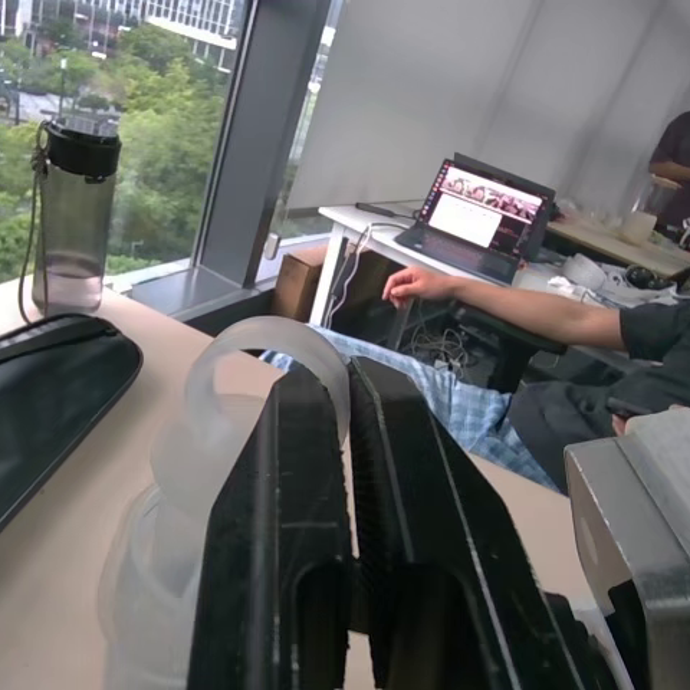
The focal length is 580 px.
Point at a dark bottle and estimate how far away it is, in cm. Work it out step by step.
Location: (72, 216)
Edges: (33, 210), (109, 221)
Size in the image = √((109 − 33)² + (221 − 210)²) = 77 px
Actual size ≈ 6.4 cm
Distance from the camera = focal length × actual size ÷ size in the image = 580 × 6.4 ÷ 77 = 48.2 cm
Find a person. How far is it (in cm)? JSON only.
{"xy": [670, 331], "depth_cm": 93.2}
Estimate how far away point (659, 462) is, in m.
0.11
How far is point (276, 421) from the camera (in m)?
0.08
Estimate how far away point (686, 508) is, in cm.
9.8
